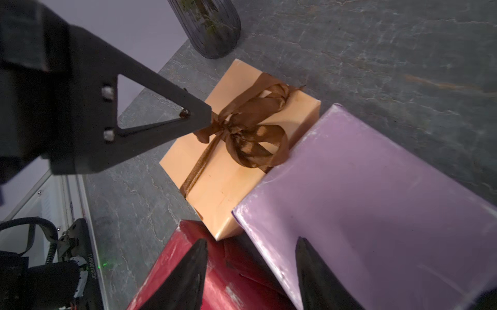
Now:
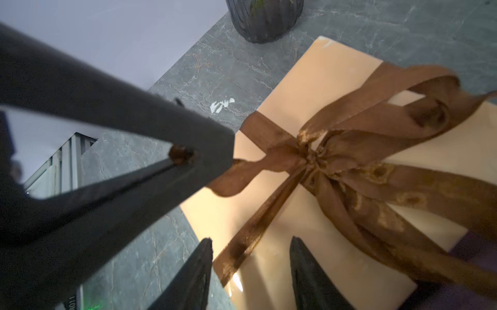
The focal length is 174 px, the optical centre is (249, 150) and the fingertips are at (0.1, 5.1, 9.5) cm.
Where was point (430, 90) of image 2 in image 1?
[273, 89]
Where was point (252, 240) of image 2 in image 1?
[199, 170]
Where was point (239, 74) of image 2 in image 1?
[200, 82]
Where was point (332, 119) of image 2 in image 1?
[234, 107]
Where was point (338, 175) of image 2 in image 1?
[236, 133]
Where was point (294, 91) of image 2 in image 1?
[220, 92]
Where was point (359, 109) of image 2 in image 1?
[245, 99]
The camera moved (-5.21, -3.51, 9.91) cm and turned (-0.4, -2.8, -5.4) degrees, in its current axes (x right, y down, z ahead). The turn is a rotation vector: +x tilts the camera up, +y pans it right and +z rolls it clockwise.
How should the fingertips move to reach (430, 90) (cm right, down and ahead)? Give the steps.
Same point in image 1: (273, 89)
Lens distortion: small
Corrected for the turn = (273, 89) rotated by (0.4, 2.8, 5.4) degrees = (288, 90)
Parallax in x = 288 - 430 = -142 px
Pixels from centre = 288 - 249 = 39 px
Depth = (focal length · move right - pixels from centre · move ahead) / parallax = (174 · (-5.21) - 39 · 9.91) / (-142) = (-906.54 - 386.49) / (-142) = -1293.03 / (-142) = 9.1 cm
Right of the camera ≈ 9.5 cm
Down from the camera ≈ -2.9 cm
Offset = (right, down, depth) - fingertips = (9.5, -2.9, 9.1) - (0.1, 5.1, 9.5) = (9.4, -8.0, -0.4) cm
Between the fingers? no
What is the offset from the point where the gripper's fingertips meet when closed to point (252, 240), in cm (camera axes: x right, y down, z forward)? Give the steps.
Same point in image 1: (199, 170)
Lens distortion: small
Corrected for the turn = (199, 170) rotated by (0.4, 2.8, 5.4) degrees = (207, 164)
Parallax in y = 164 - 240 = -76 px
Pixels from centre = 164 - 150 = 14 px
Depth = (focal length · move down - pixels from centre · move ahead) / parallax = (174 · (-3.51) - 14 · 9.91) / (-76) = (-610.74 - 138.74) / (-76) = -749.48 / (-76) = 9.9 cm
Right of the camera ≈ 0.2 cm
Down from the camera ≈ 4.8 cm
Offset = (right, down, depth) - fingertips = (0.2, 4.8, 9.9) - (0.1, 5.1, 9.5) = (0.1, -0.3, 0.4) cm
Between the fingers? yes
